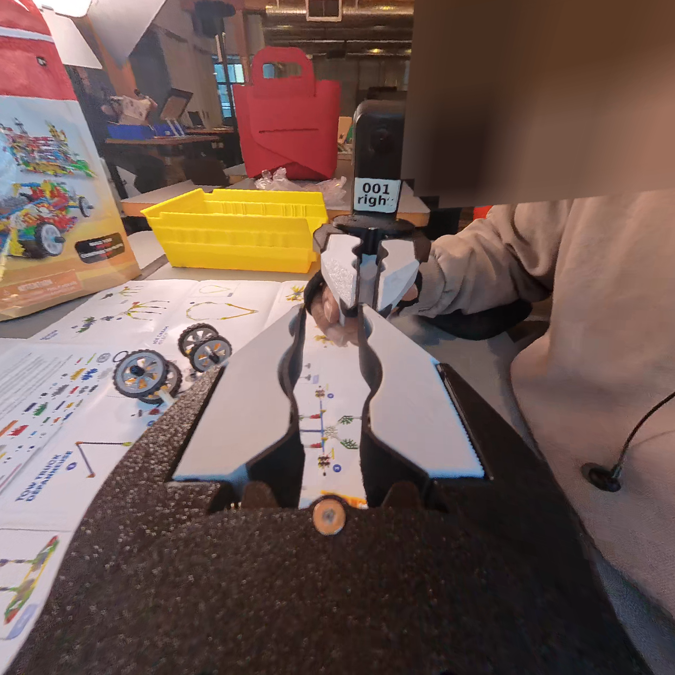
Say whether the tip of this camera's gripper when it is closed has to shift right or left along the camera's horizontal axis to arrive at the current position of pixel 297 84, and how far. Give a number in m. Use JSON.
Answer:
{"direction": "left", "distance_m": 0.119}

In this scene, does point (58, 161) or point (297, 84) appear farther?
point (297, 84)

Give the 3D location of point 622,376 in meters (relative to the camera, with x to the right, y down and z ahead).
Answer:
(0.196, 0.027, 0.195)

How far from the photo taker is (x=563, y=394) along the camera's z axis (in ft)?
0.787

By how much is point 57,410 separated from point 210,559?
0.338 m

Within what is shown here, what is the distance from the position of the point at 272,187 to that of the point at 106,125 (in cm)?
299.8

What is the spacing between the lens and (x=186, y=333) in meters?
0.308

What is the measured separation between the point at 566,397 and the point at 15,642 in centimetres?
39.0

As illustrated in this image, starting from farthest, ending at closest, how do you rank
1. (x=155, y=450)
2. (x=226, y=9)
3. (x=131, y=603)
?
(x=226, y=9), (x=155, y=450), (x=131, y=603)

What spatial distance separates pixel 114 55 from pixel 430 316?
71.7cm

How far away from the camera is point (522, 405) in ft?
0.894

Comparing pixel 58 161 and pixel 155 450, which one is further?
pixel 58 161

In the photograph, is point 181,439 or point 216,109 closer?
point 181,439

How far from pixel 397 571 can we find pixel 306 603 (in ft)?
0.049

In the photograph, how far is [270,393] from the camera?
8.4 centimetres

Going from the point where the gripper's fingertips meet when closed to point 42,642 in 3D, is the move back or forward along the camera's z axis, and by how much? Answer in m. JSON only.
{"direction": "back", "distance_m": 0.112}

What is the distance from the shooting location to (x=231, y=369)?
93 millimetres

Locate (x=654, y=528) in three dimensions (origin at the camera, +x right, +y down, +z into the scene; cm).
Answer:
(18.4, 11.1, 16.5)

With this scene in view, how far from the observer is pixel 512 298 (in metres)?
0.393

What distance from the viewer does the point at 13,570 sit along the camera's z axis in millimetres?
175

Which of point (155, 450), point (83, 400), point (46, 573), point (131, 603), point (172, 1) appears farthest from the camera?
point (172, 1)

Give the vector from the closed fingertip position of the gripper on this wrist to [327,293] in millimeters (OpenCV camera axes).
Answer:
(-7, -18, 54)

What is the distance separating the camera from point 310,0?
4.819 m

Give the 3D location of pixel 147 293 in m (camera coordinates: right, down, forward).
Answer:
(-0.305, -0.071, 0.454)

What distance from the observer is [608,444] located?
0.197 metres

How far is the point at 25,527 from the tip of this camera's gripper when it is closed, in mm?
260

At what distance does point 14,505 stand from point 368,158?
371 millimetres
